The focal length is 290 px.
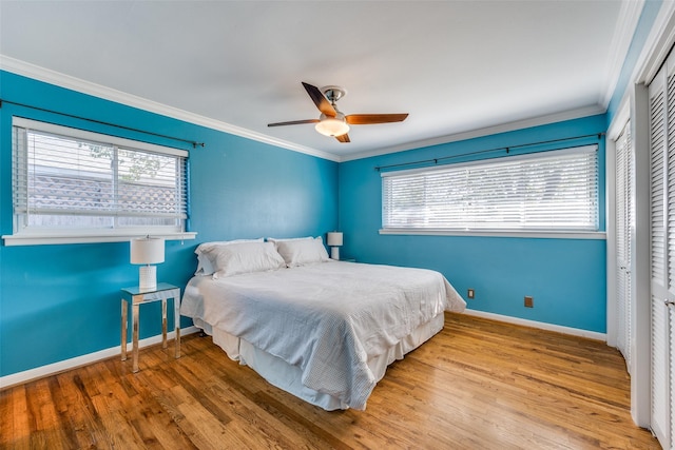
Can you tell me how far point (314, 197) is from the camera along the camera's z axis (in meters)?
4.83

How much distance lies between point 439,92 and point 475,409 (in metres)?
2.57

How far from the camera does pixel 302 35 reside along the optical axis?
6.18ft

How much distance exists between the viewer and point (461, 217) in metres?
3.93

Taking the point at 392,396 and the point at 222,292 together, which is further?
the point at 222,292

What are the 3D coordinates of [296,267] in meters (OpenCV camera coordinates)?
(-0.52, 0.54, 3.70)

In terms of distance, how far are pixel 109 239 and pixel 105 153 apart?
813mm

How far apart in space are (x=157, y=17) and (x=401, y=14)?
57.1 inches

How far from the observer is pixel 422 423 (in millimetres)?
1763

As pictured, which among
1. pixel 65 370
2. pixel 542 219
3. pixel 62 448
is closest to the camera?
pixel 62 448

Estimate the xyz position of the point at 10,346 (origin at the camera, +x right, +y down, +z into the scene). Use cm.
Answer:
(-247, 91, 219)

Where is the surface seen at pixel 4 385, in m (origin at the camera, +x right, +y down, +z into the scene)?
(-2.46, 1.18, 2.14)

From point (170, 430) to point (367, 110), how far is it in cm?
309

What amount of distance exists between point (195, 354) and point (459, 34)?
3.35 metres

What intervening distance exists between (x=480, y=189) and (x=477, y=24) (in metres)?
2.34

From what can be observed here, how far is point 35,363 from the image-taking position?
90.0 inches

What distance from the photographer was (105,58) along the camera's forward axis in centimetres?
216

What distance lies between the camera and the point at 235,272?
122 inches

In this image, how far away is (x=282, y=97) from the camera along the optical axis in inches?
109

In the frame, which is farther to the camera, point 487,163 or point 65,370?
point 487,163

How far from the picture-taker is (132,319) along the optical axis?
2529mm

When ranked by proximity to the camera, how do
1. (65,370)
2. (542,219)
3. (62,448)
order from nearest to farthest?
(62,448), (65,370), (542,219)

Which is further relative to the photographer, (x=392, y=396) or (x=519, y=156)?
(x=519, y=156)
